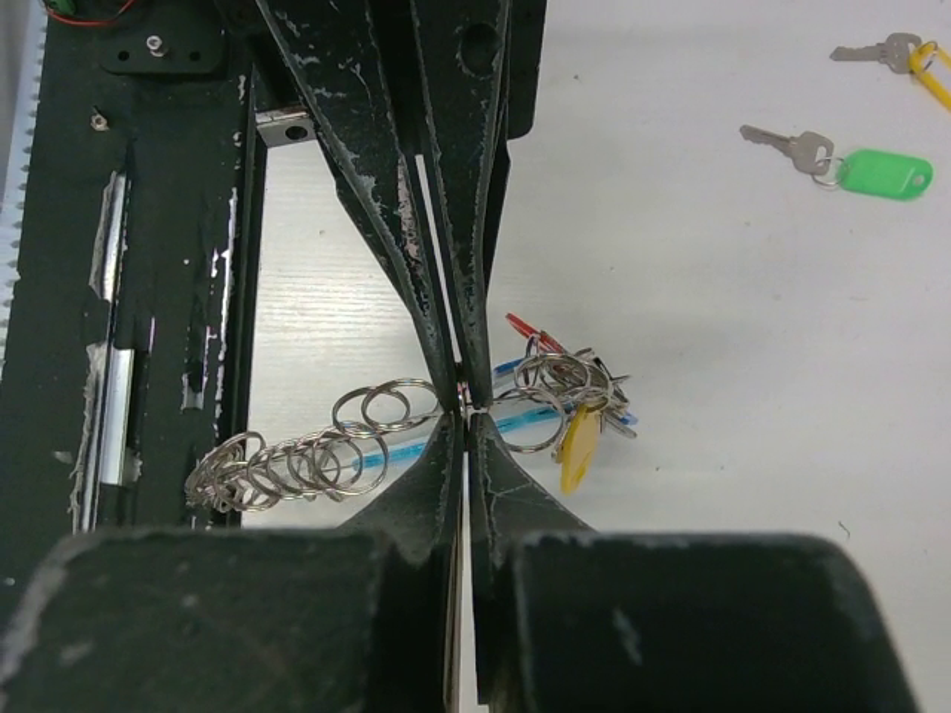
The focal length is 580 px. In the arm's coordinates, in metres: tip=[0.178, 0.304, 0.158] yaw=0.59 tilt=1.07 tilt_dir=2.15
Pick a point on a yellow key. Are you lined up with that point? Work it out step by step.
Yellow key: pixel (929, 63)
Where the gripper would land if lowered straight down: (464, 443)
Gap right in the picture ≈ 0.265 m
Gap up in the picture ≈ 0.214 m
Picture right, in the arm's axes = (cos(yaw), sin(yaw)) = (cos(0.59), sin(0.59)) = (0.831, 0.556)
Picture up, in the arm's axes = (-sin(yaw), cos(yaw)) = (-0.556, 0.831)
Move = gap right * picture right + gap up * picture up = 0.265 * (0.831, 0.556) + 0.214 * (-0.556, 0.831) = (0.101, 0.325) m
Goal = tip + move = (0.178, 0.304) + (0.101, 0.325) = (0.279, 0.629) m
Distance to move = sqrt(0.101^2 + 0.325^2) = 0.340 m
Lined up (within 0.02 m)? 0.340 >= 0.02, so no
